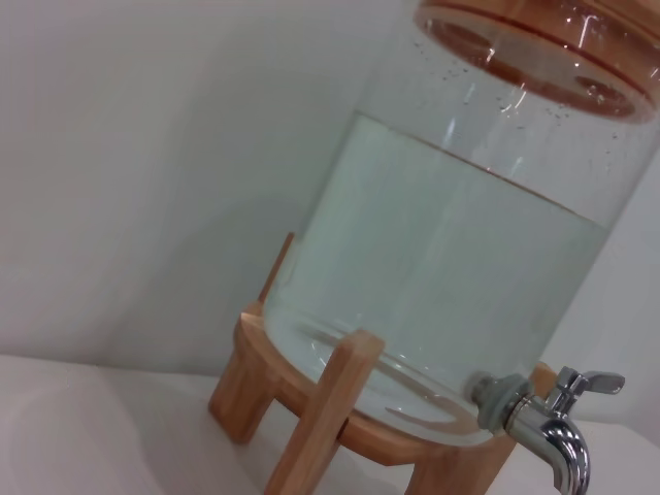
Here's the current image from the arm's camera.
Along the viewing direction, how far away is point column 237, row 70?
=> Looks like 38.1 cm.
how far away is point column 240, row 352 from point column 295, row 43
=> About 19.7 cm apart.
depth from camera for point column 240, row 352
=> 30.7 cm or so.
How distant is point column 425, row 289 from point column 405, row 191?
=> Estimated: 4.4 cm.
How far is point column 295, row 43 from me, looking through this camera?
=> That's 38.9 cm.
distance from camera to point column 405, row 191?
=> The depth is 27.3 cm.
